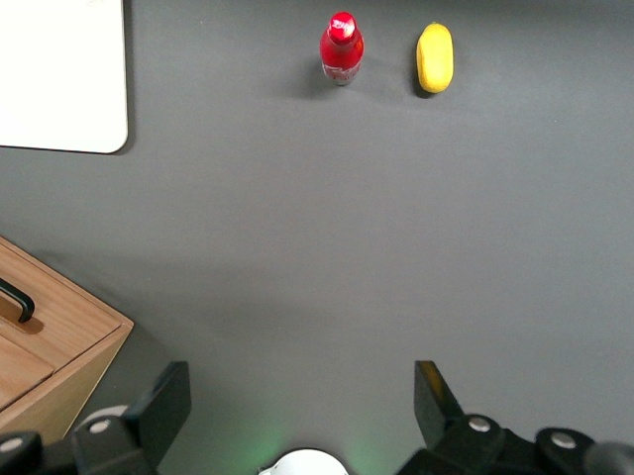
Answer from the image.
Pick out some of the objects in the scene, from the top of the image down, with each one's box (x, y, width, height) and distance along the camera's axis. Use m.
1. white board: [0, 0, 128, 153]; 0.557 m
2. red bottle: [320, 12, 44, 73]; 0.388 m
3. yellow oblong object: [416, 23, 38, 70]; 0.498 m
4. wooden drawer cabinet: [0, 238, 133, 205]; 0.479 m

